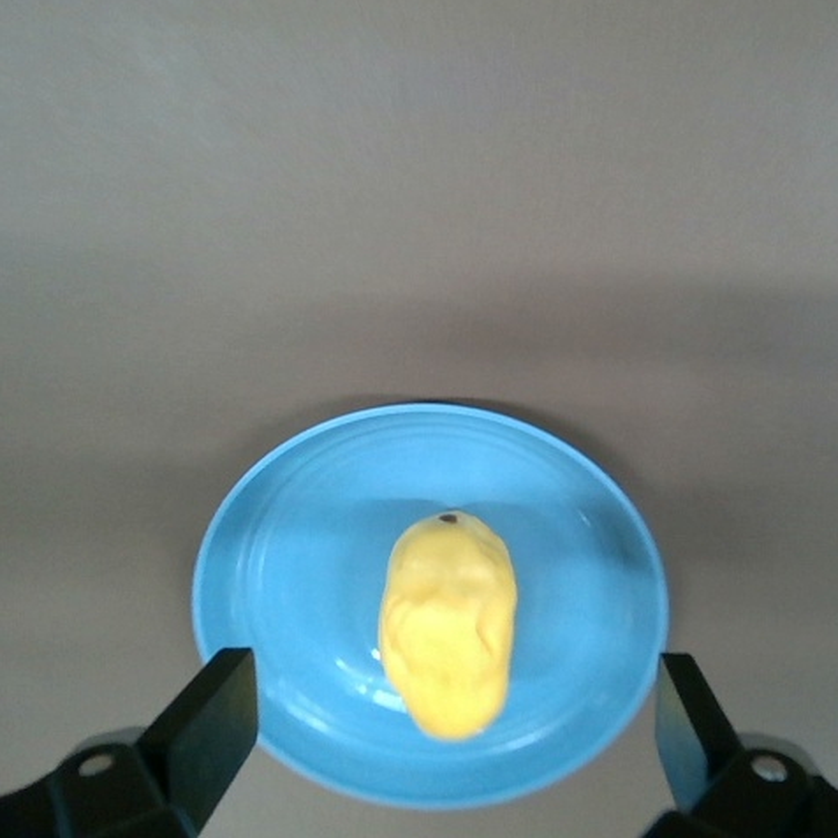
Which way must you shift to be aligned with the light-blue plate @ column 289, row 574: left or right? Answer in a sentence.
In the photo, the light-blue plate @ column 289, row 574 is found to the left of the gripper.
how far is the light-blue plate @ column 289, row 574 in front of gripper along the direction its pointing
Answer in a sentence.
The light-blue plate @ column 289, row 574 lies ahead of the gripper tips, along the gripper axis, by 12.3 cm.
